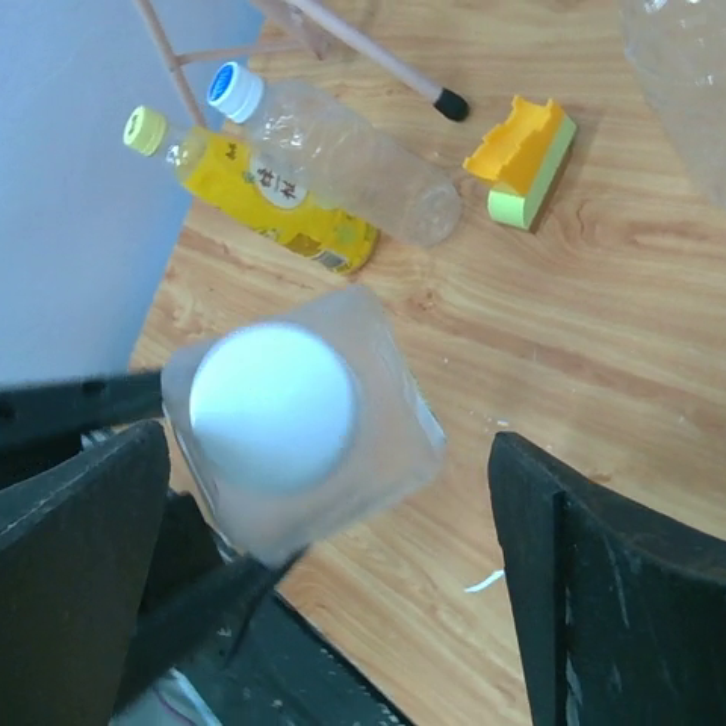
> Relative to the camera, where is the slim yellow bottle? Axes are x forward, y left, z up; units are centimetres.
(46.9, 9.0, 13.1)
